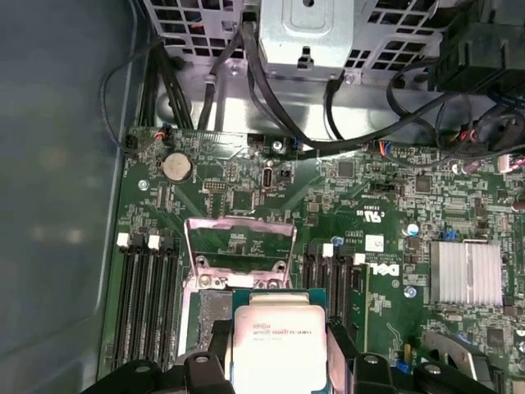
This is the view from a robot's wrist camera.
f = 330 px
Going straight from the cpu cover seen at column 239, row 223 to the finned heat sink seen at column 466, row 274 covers 0.159 m.
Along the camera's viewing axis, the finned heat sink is 0.220 m out.
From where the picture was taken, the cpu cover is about 0.233 m away.
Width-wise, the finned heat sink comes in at 0.047 m.
